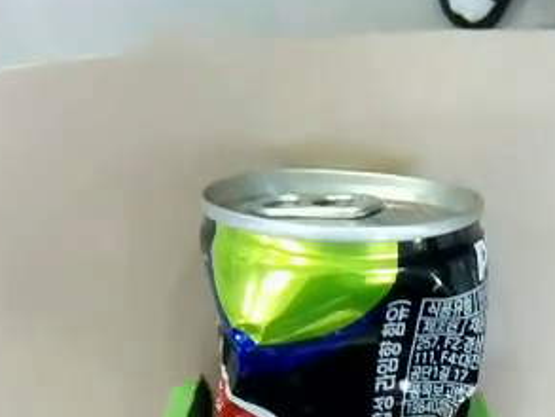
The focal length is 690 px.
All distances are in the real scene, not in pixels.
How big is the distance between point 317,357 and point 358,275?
15 millimetres

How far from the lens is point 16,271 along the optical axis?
5.74 inches

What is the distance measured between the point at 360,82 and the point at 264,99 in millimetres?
21

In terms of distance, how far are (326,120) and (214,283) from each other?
0.05 meters

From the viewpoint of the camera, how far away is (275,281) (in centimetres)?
11.3

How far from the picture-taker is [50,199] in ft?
0.48

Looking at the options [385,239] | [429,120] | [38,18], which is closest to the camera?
[385,239]

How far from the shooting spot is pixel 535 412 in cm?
16.6

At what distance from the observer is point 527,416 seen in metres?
0.17

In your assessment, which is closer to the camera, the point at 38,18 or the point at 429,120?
the point at 429,120

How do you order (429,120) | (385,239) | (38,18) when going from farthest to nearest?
1. (38,18)
2. (429,120)
3. (385,239)

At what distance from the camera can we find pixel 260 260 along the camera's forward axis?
113mm

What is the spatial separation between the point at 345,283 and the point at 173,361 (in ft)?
0.20

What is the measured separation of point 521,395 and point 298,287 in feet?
0.29

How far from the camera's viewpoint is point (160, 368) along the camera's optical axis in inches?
6.02

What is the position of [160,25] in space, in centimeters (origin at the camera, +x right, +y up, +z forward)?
(-15.1, 23.9, 86.6)

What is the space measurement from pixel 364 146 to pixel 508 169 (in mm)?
35

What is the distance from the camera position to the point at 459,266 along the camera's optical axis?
0.12 metres

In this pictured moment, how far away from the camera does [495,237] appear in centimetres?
15.7

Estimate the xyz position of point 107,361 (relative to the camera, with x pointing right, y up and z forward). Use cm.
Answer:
(-3.9, -3.5, 15.1)

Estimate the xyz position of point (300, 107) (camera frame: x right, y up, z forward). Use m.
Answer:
(0.005, 0.022, 0.149)

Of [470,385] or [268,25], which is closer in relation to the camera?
[470,385]

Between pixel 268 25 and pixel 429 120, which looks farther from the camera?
pixel 268 25
